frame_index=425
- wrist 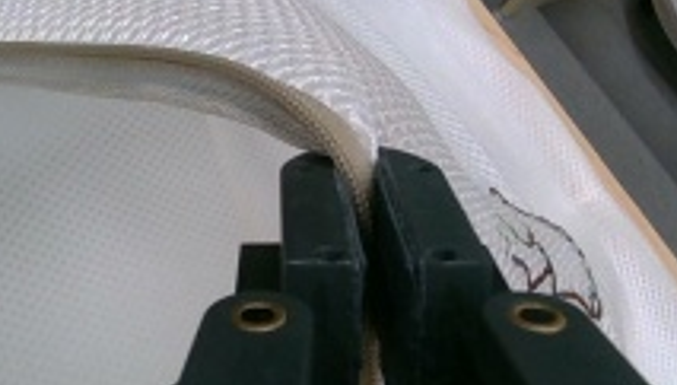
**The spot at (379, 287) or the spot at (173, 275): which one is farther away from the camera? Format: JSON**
{"answer": "spot at (173, 275)"}

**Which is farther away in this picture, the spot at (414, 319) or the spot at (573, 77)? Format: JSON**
{"answer": "spot at (573, 77)"}

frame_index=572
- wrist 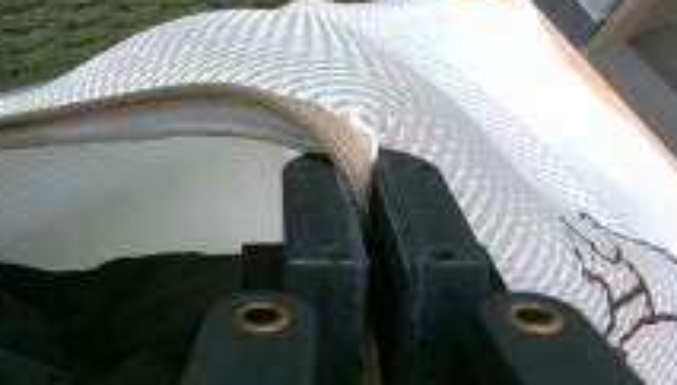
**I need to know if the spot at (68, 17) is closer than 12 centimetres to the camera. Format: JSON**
{"answer": false}

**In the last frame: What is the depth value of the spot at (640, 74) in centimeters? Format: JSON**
{"answer_cm": 153.5}

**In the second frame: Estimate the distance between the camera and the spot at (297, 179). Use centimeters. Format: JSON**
{"answer_cm": 10.3}

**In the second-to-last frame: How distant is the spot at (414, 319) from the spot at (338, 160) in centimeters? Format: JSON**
{"answer_cm": 3.8}

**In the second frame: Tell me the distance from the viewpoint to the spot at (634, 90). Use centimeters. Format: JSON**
{"answer_cm": 149.7}

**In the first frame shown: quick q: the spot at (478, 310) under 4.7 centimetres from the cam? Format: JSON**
{"answer": false}

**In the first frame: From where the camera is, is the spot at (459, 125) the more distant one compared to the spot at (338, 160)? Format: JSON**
{"answer": true}

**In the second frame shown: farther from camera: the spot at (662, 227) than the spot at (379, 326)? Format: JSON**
{"answer": true}

